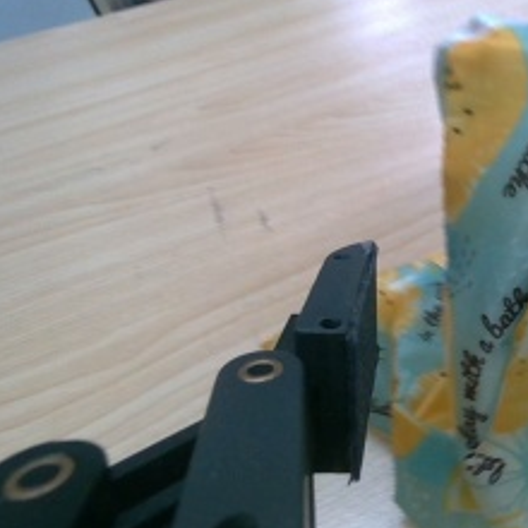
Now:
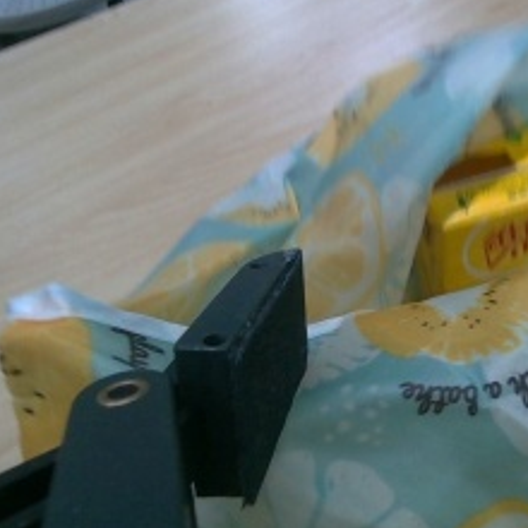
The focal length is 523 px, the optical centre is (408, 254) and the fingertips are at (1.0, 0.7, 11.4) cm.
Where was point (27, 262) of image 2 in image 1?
[258, 148]
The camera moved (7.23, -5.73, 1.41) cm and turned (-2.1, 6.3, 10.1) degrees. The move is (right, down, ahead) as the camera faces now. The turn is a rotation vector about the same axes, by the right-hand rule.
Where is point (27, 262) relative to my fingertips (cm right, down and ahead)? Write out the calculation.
Match in image 1: (258, 148)
Lens distortion: small
Without the rotation = (258, 148) rotated by (2.1, -6.3, -10.1) degrees = (173, 158)
Disparity in x = 173 - 27 = 146 px
Pixels from centre = 173 - 408 = -235 px
Depth = (focal length × move right - pixels from centre × move ahead) / disparity = (523 × 7.23 - (-235) × 1.41) / 146 = (3781.29 - (-331.35)) / 146 = 4112.64 / 146 = 28.2 cm
Right of the camera ≈ -20.8 cm
Down from the camera ≈ 0.4 cm
Offset = (right, down, depth) - fingertips = (-20.8, 0.4, 28.2) - (1.0, 0.7, 11.4) = (-21.8, -0.3, 16.8) cm
Between the fingers? no
